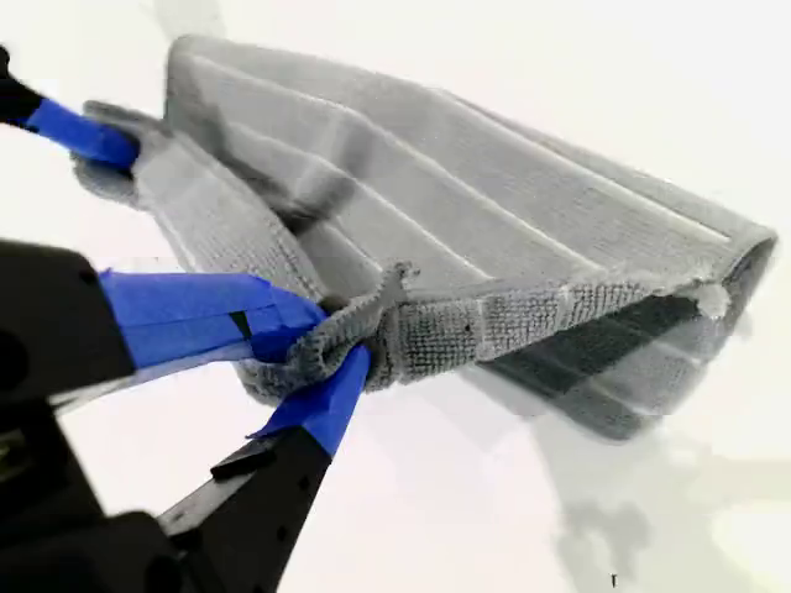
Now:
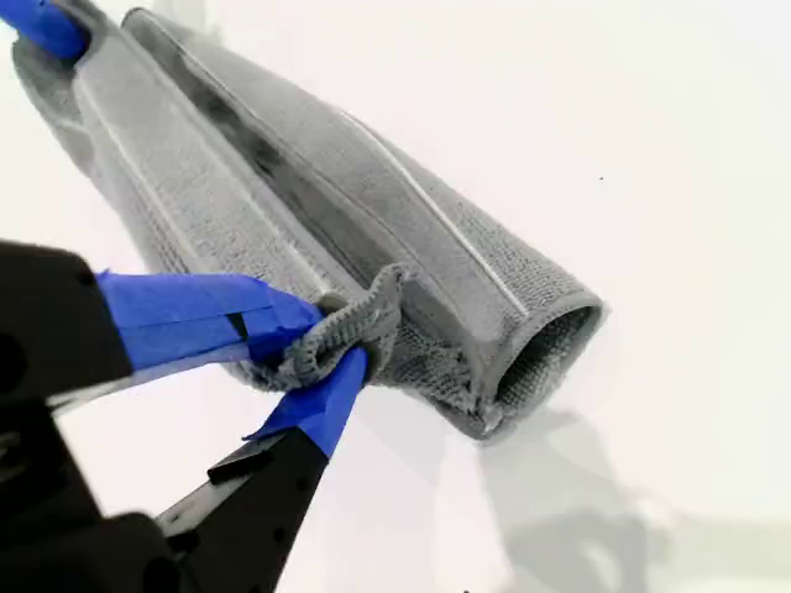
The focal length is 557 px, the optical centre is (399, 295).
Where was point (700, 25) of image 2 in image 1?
out of view
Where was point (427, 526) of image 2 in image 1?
[563, 522]
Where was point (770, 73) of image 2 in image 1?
out of view
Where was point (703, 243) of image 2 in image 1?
out of view
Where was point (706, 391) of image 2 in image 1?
out of view
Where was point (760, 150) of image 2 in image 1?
out of view
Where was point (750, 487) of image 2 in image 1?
out of view
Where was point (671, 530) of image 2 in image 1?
out of view
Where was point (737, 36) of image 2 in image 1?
out of view
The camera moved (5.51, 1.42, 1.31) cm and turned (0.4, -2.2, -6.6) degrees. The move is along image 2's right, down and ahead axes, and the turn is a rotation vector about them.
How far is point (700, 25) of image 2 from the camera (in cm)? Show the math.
Same point in image 1: out of view, so can't triangulate
Depth ≈ 15.9 cm
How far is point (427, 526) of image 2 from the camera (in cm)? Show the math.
Same point in image 1: (563, 522)
Lens distortion: small
With the camera's turn undone = (563, 522) rotated by (-0.4, 2.2, 6.6) degrees = (559, 548)
Parallax in x = 559 − 427 = 132 px
Pixels from centre = 559 − 399 = 160 px
Depth = (focal length × move right − pixels from centre × move ahead) ÷ parallax = (557 × 5.51 − 160 × 1.31) ÷ 132 = (3069.07 − 209.6) ÷ 132 = 2859.47 ÷ 132 = 21.7 cm
